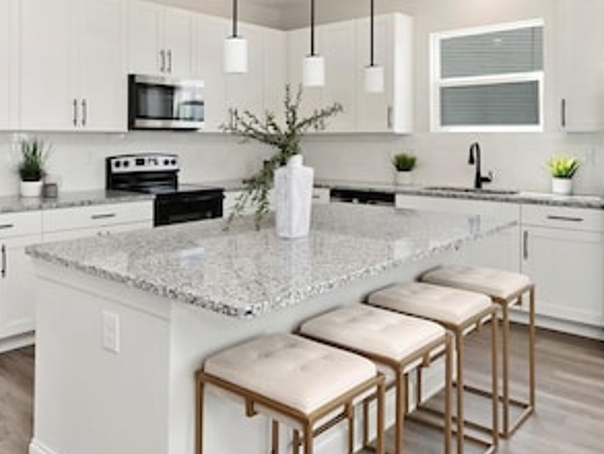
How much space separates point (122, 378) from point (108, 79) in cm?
286

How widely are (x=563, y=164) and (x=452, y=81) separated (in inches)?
46.4

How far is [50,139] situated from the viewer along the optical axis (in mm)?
4135

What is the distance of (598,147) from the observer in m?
4.73

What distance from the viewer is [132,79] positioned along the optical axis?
169 inches

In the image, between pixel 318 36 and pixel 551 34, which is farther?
pixel 318 36

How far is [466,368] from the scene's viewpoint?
12.3 feet

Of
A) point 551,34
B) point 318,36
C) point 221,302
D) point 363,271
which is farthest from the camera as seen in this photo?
point 318,36

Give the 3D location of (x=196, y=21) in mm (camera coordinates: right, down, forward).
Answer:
(-900, -1757, 4787)

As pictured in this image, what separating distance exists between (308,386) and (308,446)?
0.50 feet

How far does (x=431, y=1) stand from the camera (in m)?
5.30

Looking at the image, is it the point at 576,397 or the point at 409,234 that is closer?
the point at 409,234

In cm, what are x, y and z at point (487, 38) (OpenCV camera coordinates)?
(151, -161, 516)

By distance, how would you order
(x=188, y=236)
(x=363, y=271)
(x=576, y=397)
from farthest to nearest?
(x=576, y=397) > (x=188, y=236) > (x=363, y=271)

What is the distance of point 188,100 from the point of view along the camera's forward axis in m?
4.77

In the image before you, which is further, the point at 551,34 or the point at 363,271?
the point at 551,34

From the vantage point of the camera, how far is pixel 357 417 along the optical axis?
2.79 m

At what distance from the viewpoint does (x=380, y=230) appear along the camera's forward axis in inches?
114

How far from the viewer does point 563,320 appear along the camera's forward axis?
15.0ft

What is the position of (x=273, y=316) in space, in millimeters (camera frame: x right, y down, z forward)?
(-124, 318, 2246)

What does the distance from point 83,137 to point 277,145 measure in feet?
8.22

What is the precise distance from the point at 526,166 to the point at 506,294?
2410 millimetres

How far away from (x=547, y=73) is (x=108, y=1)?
3.41 meters
